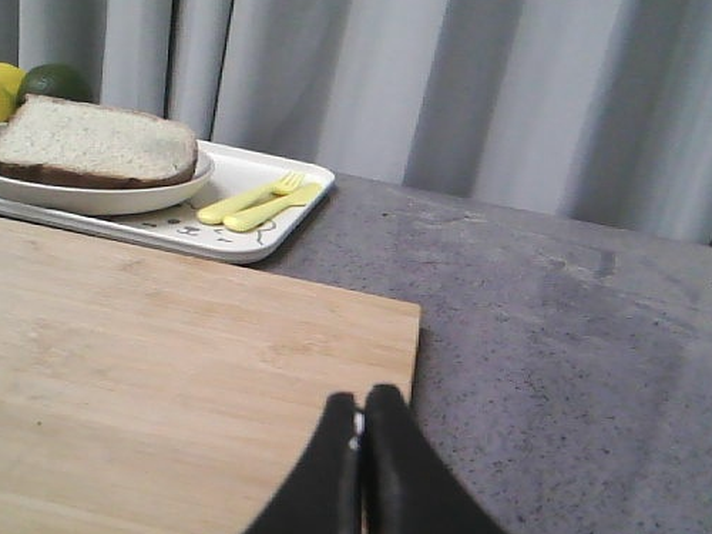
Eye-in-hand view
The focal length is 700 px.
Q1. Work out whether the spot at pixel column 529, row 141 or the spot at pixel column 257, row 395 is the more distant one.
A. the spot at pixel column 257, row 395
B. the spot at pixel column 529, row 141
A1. B. the spot at pixel column 529, row 141

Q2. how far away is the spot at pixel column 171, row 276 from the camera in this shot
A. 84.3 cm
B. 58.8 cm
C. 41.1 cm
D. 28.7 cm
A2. C. 41.1 cm

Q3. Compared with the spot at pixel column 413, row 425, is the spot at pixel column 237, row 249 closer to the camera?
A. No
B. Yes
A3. A. No

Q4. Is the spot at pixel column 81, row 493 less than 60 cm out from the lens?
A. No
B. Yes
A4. B. Yes

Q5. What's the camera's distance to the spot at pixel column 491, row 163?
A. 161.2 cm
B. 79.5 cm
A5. B. 79.5 cm

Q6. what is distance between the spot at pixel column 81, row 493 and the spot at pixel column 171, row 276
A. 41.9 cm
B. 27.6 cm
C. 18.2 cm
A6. C. 18.2 cm

